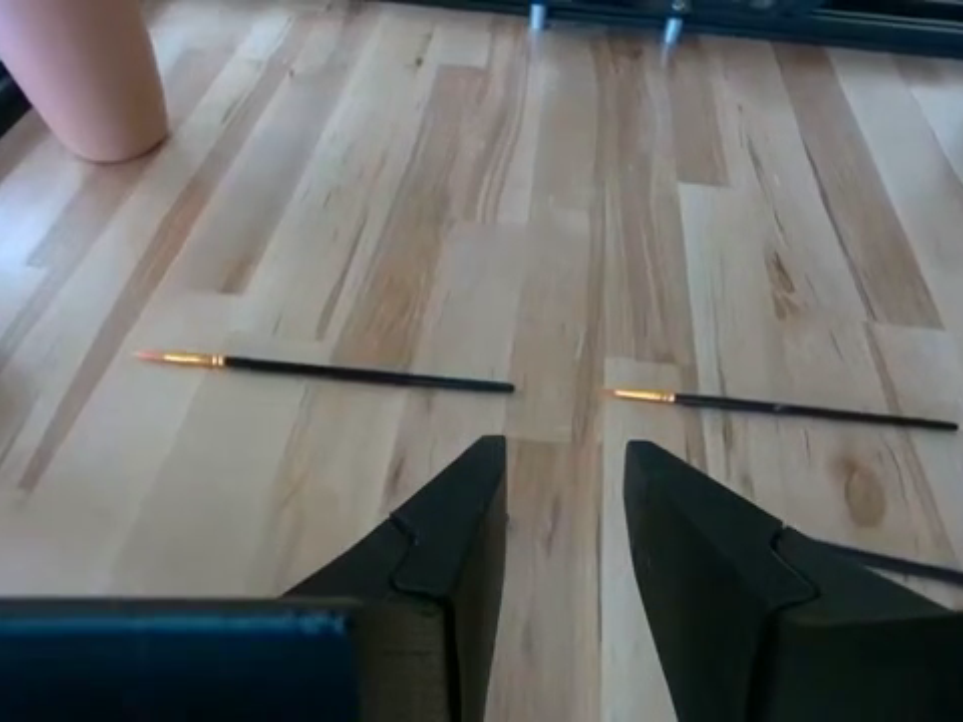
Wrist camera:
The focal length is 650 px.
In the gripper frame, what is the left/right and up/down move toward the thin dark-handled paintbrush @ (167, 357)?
16.7 cm to the left, then 4.1 cm down
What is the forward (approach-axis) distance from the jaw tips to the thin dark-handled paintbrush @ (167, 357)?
18.0 cm
